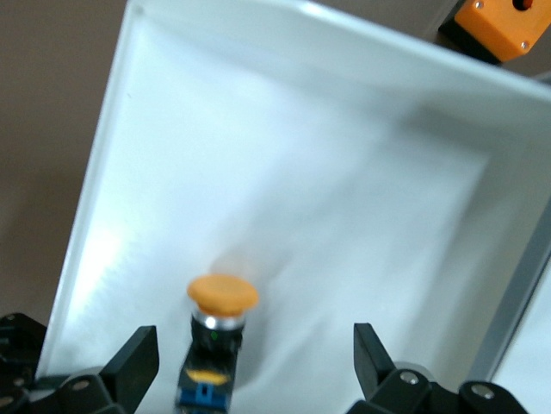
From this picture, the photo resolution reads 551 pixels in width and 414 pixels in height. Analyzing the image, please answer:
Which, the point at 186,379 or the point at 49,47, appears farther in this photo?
the point at 49,47

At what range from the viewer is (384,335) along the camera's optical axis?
11.03 inches

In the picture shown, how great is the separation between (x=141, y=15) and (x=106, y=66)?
0.173 m

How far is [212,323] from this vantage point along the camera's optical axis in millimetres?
238

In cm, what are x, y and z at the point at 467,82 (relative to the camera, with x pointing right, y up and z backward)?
(12.2, 8.1, -21.2)

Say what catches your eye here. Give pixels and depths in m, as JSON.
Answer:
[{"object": "button", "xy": [216, 332], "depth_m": 0.237}]

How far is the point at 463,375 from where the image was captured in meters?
0.242

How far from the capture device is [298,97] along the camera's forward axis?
0.245m

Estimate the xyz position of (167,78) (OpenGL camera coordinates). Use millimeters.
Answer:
(-79, 93, -237)

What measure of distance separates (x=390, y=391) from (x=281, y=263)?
0.171m

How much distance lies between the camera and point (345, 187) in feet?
0.849

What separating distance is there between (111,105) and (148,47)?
0.049 meters

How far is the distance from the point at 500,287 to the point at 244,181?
0.656 feet

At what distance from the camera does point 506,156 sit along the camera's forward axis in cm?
25.5

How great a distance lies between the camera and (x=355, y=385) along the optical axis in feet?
0.931

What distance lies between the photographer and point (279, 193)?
256 mm

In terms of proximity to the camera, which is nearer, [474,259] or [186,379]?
[186,379]

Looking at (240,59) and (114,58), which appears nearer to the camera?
(240,59)
